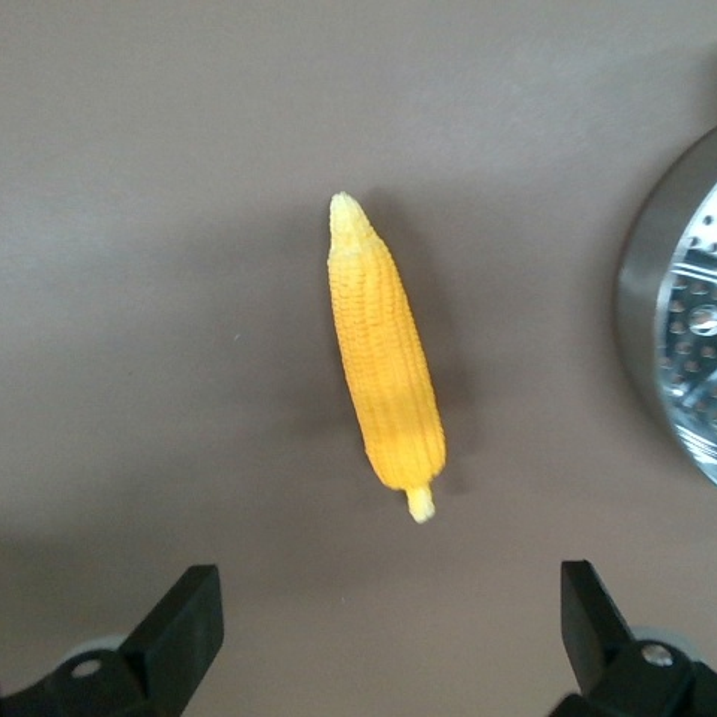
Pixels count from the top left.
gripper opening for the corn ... 1.9 inches
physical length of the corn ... 8.3 inches
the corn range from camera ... 13.3 inches
